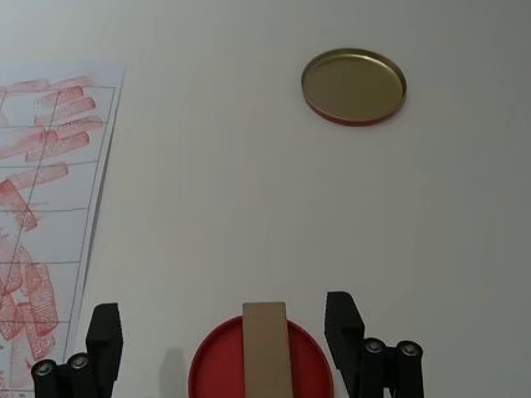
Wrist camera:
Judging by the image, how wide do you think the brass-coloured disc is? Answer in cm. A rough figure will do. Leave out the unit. 7
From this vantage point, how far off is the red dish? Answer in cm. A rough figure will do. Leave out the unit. 23
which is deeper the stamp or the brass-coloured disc brass-coloured disc
